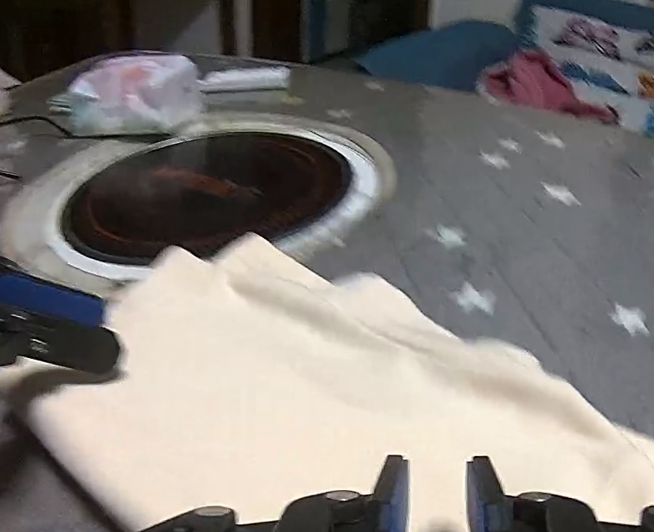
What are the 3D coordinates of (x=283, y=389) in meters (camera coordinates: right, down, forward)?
(-0.018, 0.050, 0.237)

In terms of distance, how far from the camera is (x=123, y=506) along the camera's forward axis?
19.2 cm

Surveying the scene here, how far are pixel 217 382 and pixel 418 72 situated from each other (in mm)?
1217

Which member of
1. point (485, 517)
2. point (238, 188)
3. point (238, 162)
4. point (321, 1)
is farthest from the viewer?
point (321, 1)

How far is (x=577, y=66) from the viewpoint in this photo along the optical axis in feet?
5.123

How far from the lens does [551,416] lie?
8.05 inches

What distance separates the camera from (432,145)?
50.4cm

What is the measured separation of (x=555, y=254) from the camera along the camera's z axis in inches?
13.71

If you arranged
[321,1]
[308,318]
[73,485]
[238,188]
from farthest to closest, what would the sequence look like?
[321,1], [238,188], [308,318], [73,485]

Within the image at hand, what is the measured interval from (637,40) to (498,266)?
5.218 feet

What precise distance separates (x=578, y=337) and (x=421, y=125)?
0.323 metres

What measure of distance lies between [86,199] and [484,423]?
373 mm

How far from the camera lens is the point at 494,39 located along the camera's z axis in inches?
63.03

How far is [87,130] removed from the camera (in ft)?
1.839

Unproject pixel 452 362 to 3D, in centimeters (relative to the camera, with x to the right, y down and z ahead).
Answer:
(5.1, 3.9, 23.5)

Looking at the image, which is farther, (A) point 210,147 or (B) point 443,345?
(A) point 210,147

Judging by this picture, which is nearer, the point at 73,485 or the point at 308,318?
the point at 73,485

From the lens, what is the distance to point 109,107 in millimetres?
543

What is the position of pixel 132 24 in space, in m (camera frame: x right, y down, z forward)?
(-0.947, -1.131, 2.503)

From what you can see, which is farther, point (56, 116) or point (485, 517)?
point (56, 116)

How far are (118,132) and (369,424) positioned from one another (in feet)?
1.469

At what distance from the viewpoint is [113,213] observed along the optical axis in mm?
429

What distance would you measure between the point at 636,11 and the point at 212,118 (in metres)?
1.581
